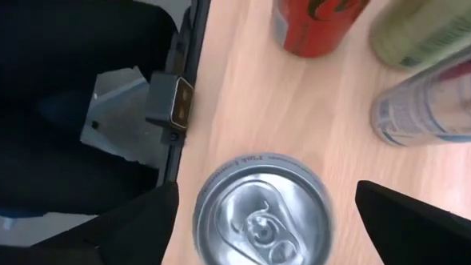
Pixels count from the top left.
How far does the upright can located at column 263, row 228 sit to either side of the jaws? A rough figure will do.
Left: 4 mm.
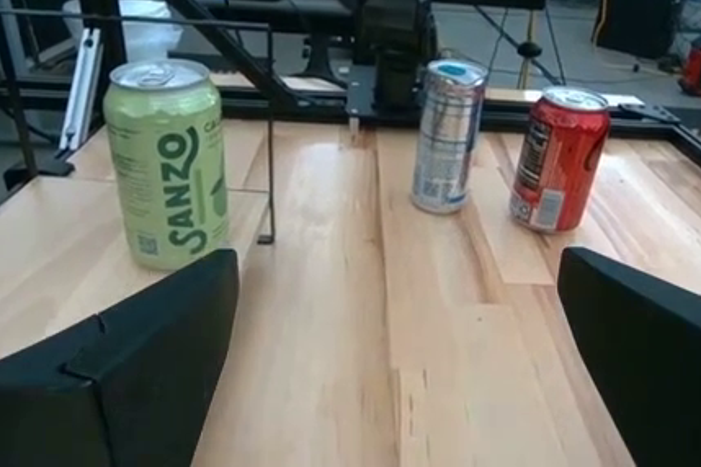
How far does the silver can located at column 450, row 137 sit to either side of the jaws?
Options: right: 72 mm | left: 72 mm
right: 72 mm
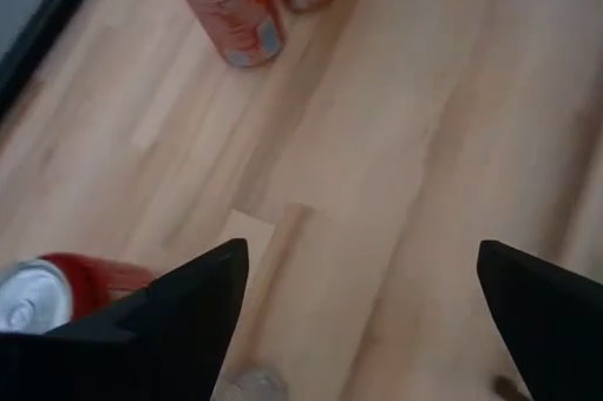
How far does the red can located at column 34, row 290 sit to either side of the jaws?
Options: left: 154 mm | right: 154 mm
left: 154 mm
